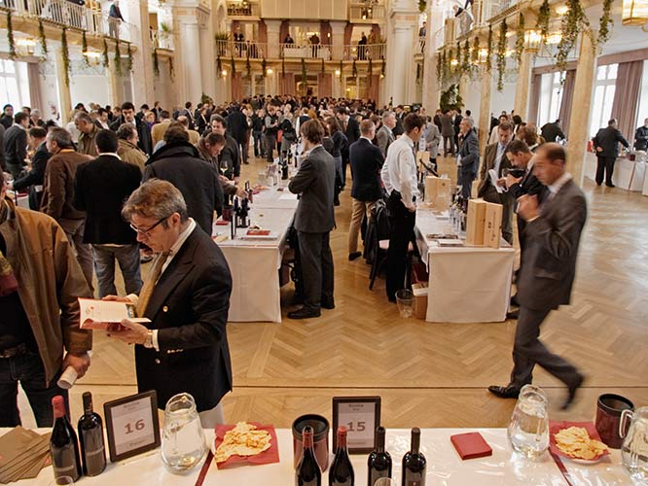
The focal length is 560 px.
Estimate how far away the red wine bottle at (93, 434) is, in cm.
157.8
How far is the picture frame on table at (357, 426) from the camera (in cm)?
166.2
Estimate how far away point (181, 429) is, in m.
1.598
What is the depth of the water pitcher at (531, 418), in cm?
169.2
